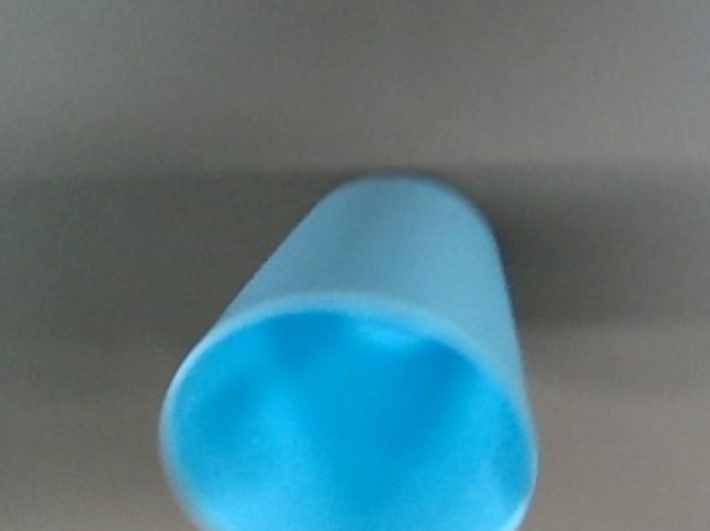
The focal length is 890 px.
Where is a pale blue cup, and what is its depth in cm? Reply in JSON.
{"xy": [351, 438], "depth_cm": 22.6}
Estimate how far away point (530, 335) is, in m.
0.26
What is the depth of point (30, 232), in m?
0.25
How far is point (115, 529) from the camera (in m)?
0.31
